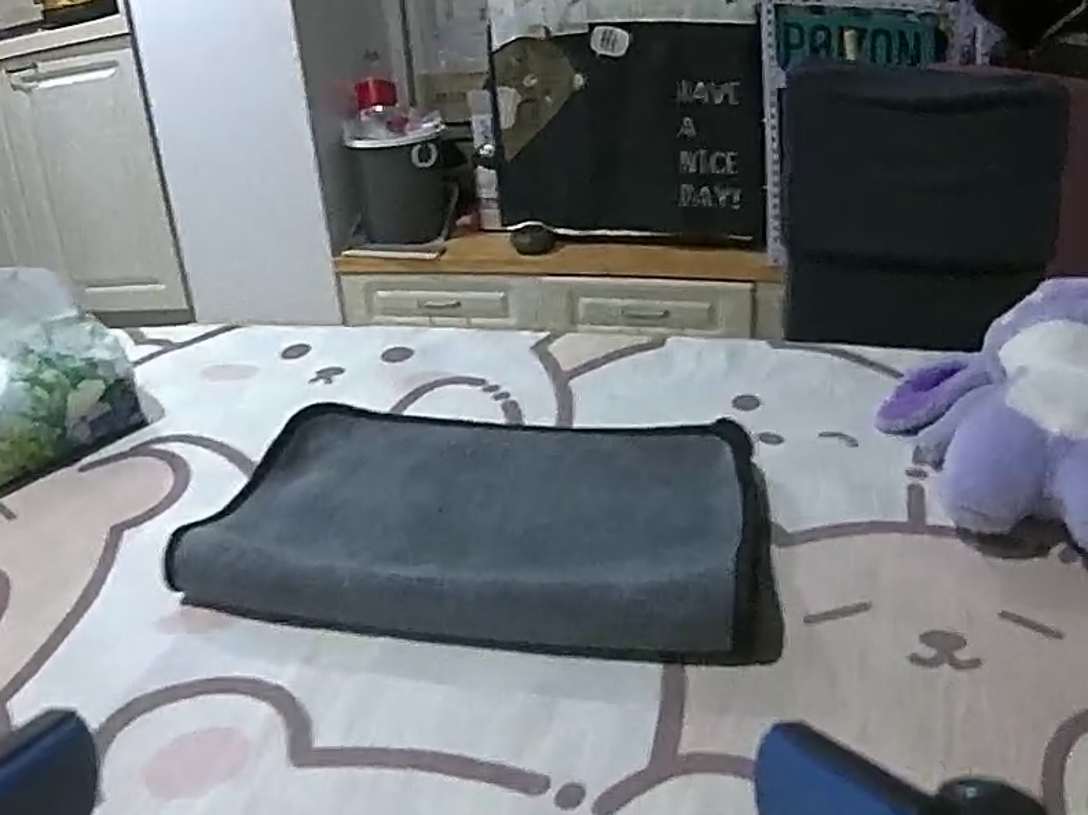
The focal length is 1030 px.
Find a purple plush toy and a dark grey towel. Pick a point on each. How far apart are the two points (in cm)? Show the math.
Purple plush toy: pixel (1059, 422), depth ≈ 46.5 cm
Dark grey towel: pixel (563, 540), depth ≈ 52.7 cm
Difference in the image plane ≈ 26.9 cm
Depth difference = 52.7 - 46.5 = 6.2 cm
Distance = sqrt(difference in the image plane^2 + depth difference^2) = sqrt(26.9^2 + 6.2^2) = 27.6 cm
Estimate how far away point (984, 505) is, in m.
0.469
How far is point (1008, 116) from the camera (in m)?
1.060
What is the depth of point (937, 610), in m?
0.457
